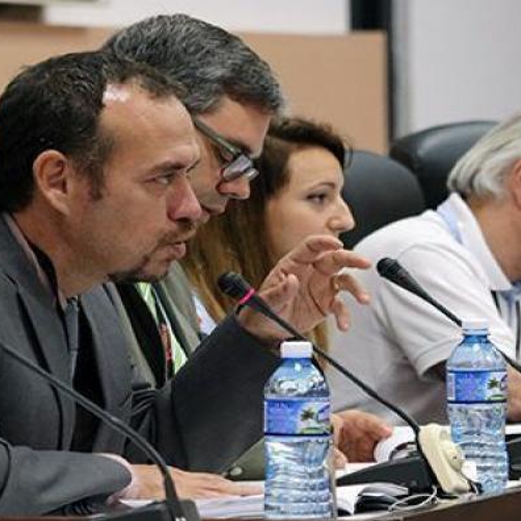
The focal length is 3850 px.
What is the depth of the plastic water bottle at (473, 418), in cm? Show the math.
Edge pixels: (479, 323), (481, 493)
Real size across the line of sight ≈ 22.9 cm
Apparent size = √((481 − 479)² + (493 − 323)²) = 170 px
Depth = focal length × real size / apparent size = 3850 × 22.9 / 170 = 518.6 cm
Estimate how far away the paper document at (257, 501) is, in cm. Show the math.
Edge pixels: (120, 501), (364, 487)
Real size across the line of sight ≈ 27.3 cm
Apparent size = √((364 − 120)² + (501 − 487)²) = 244 px
Depth = focal length × real size / apparent size = 3850 × 27.3 / 244 = 430.8 cm
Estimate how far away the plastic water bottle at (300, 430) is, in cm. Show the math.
Edge pixels: (300, 340), (300, 519)
Real size across the line of sight ≈ 20.5 cm
Apparent size = 519 − 340 = 179 px
Depth = focal length × real size / apparent size = 3850 × 20.5 / 179 = 440.9 cm
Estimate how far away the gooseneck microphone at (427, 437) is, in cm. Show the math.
Edge pixels: (233, 272), (474, 491)
Real size across the line of sight ≈ 40.1 cm
Apparent size = √((474 − 233)² + (491 − 272)²) = 326 px
Depth = focal length × real size / apparent size = 3850 × 40.1 / 326 = 473.6 cm
